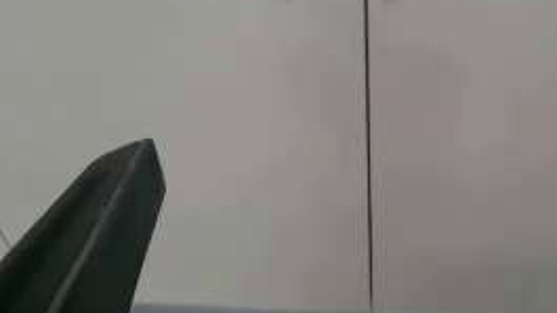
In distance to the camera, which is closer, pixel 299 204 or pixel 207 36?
pixel 207 36

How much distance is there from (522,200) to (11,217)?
51.3 centimetres

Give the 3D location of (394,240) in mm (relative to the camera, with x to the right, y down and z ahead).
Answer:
(115, 84, 679)

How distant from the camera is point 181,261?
2.458 feet

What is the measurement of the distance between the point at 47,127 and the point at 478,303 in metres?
0.467

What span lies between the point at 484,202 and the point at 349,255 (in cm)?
15.3

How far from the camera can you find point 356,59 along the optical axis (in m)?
0.549

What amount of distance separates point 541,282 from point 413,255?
0.141 meters

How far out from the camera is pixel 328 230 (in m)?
0.683

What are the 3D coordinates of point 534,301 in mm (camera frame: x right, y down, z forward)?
(274, 156, 707)

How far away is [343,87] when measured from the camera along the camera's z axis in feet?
1.862

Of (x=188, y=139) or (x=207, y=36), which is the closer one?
(x=207, y=36)

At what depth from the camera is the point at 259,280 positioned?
0.750 metres

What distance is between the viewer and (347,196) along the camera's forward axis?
25.53 inches

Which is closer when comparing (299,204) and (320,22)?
(320,22)

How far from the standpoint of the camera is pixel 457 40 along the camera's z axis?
522 mm

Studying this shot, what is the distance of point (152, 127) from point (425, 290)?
0.331 m

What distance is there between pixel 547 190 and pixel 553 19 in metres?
0.175

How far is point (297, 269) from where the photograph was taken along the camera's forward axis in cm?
73.0

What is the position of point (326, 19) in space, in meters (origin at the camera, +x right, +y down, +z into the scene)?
(0.037, -0.104, 0.529)

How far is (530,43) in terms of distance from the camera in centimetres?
51.2
